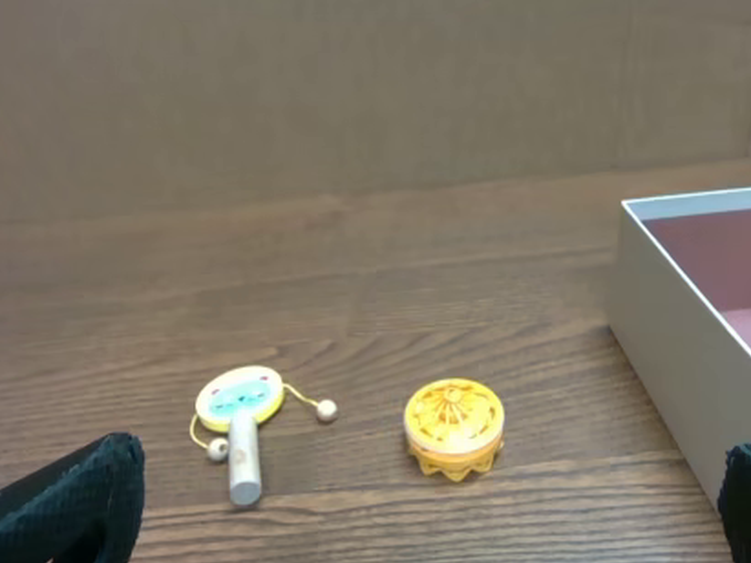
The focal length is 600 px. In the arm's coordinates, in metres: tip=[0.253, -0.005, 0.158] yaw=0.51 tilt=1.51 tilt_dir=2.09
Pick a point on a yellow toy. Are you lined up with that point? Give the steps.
Yellow toy: pixel (454, 426)
Where the gripper would land if it went straight down: below the picture
Gap right in the picture: about 0.002 m
Gap up in the picture: about 0.150 m
Picture right, in the arm's axes = (cos(yaw), sin(yaw)) = (cos(0.51), sin(0.51)) = (0.873, 0.488)
Picture up, in the arm's axes = (-sin(yaw), cos(yaw)) = (-0.488, 0.873)
Move = gap right * picture right + gap up * picture up = 0.002 * (0.873, 0.488) + 0.150 * (-0.488, 0.873) = (-0.071, 0.132) m
Goal = tip + move = (0.253, -0.005) + (-0.071, 0.132) = (0.182, 0.127) m
Distance to move = sqrt((-0.071)^2 + 0.132^2) = 0.150 m
Lined up (within 0.02 m)? 0.150 >= 0.02, so no
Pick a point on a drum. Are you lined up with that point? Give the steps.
Drum: pixel (238, 406)
Where the gripper would land if it went straight down: below the picture
Gap right in the picture: about -0.120 m
Gap up in the picture: about 0.183 m
Picture right, in the arm's axes = (cos(yaw), sin(yaw)) = (cos(0.51), sin(0.51)) = (0.873, 0.488)
Picture up, in the arm's axes = (-sin(yaw), cos(yaw)) = (-0.488, 0.873)
Move = gap right * picture right + gap up * picture up = -0.120 * (0.873, 0.488) + 0.183 * (-0.488, 0.873) = (-0.194, 0.101) m
Goal = tip + move = (0.253, -0.005) + (-0.194, 0.101) = (0.059, 0.096) m
Distance to move = sqrt((-0.194)^2 + 0.101^2) = 0.219 m
Lined up (within 0.02 m)? 0.219 >= 0.02, so no
